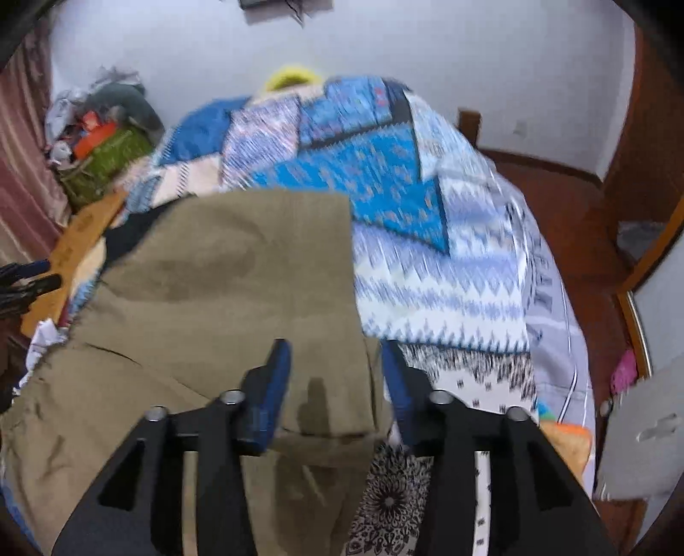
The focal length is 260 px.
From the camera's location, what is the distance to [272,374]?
9.1 cm

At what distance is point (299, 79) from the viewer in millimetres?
1012

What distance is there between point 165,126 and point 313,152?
144.5 cm

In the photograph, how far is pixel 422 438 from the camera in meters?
0.065

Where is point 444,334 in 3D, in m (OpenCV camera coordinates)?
(0.103, 0.048, 0.229)

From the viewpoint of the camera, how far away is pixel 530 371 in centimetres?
18.4

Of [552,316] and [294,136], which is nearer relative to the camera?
[552,316]

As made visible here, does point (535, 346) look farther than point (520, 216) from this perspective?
No

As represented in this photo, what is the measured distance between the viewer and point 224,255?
244 mm

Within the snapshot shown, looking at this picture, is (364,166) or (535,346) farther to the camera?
(364,166)

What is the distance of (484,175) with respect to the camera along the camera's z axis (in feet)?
1.032

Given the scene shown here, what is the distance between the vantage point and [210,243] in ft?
0.801

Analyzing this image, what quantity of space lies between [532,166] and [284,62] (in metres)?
1.581

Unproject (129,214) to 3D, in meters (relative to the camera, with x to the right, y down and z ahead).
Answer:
(-0.466, -0.158, 0.454)

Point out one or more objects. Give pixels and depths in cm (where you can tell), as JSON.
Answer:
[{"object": "khaki pants", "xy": [222, 277], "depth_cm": 24.1}, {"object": "red-brown floor", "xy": [568, 222]}, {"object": "grey cushion", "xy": [641, 428]}]

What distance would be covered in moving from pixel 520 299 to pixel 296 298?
24.2 cm

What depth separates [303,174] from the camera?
31.4 cm

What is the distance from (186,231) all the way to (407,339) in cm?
24.9
